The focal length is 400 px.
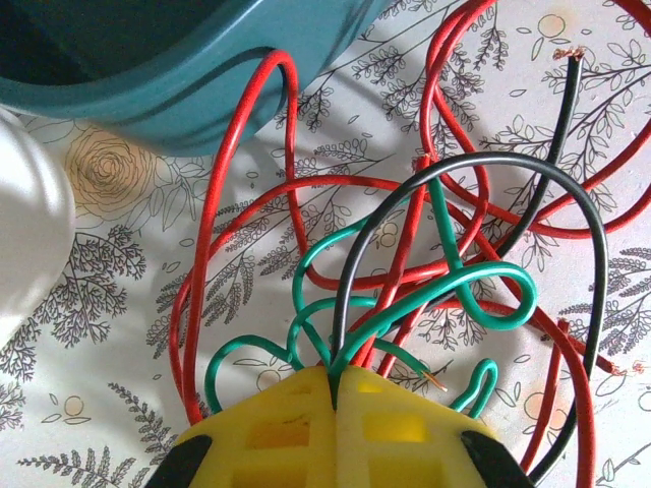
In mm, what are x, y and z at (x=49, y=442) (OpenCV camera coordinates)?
(-101, 72, 142)

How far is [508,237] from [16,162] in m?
0.155

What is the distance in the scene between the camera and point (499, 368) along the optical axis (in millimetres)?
126

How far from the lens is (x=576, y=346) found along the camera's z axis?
12.3 centimetres

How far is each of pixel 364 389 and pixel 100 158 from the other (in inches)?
5.45

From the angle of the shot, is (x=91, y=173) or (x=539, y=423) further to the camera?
(x=91, y=173)

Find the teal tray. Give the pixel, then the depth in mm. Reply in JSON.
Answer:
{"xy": [153, 92], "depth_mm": 82}

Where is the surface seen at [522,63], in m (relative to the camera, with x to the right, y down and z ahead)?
(0.069, -0.064, 0.139)

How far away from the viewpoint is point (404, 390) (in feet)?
0.258

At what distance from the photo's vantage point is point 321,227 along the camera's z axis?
14.0 cm

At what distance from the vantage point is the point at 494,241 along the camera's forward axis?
5.19 inches

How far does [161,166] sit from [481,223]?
0.118 meters

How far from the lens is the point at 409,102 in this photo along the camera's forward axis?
14.3cm

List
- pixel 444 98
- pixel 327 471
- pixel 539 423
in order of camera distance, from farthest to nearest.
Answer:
pixel 444 98, pixel 539 423, pixel 327 471

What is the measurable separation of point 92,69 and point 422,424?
0.581ft

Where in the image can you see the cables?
(408, 238)

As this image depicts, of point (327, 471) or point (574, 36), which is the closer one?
point (327, 471)

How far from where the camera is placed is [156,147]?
0.422 ft

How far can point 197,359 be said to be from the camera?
0.139 meters
